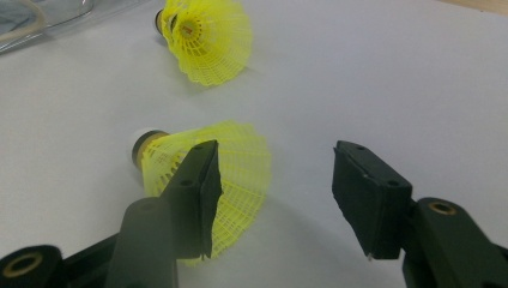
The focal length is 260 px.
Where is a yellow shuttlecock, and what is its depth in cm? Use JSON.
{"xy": [204, 27], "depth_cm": 22.4}
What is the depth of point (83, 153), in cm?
17.2
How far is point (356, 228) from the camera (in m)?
0.082
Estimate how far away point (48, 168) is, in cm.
16.6
